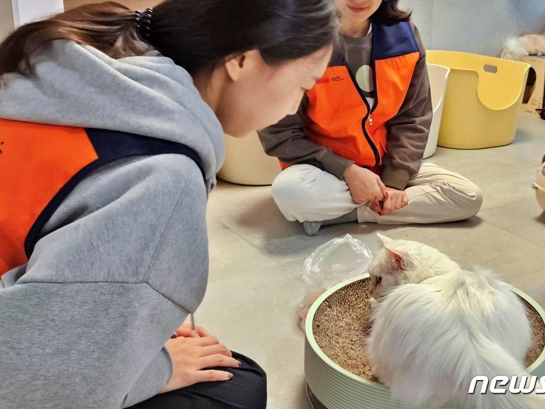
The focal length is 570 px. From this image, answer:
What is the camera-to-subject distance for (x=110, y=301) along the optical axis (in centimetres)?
57

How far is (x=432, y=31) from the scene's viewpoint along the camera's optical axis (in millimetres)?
3179

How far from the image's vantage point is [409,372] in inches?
34.6

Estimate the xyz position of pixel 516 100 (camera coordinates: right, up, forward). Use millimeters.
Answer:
(1165, 499, 2687)

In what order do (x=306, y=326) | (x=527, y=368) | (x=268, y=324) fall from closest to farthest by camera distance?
(x=527, y=368) → (x=306, y=326) → (x=268, y=324)

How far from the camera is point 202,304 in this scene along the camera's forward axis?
1436mm

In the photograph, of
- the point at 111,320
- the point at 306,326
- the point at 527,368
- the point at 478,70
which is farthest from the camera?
the point at 478,70

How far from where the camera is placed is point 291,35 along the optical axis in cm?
68

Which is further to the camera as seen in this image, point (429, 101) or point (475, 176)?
point (475, 176)

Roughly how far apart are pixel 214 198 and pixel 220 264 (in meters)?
0.59

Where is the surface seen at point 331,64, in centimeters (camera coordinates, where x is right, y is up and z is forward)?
(18, 43, 173)

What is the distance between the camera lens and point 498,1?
3.41m

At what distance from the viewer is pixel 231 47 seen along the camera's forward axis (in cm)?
67

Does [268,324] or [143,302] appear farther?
[268,324]

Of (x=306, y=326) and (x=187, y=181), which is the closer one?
(x=187, y=181)

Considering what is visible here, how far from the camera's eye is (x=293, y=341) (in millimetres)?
1284

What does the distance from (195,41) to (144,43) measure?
0.07 meters

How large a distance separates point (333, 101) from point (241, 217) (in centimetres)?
53

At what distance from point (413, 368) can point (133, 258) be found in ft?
1.67

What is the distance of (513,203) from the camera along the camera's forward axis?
202 centimetres

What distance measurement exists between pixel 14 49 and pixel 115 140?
172 millimetres

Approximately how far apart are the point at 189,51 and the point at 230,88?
0.07 metres

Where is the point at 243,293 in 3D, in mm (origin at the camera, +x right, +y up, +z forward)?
(-75, -234, 1483)
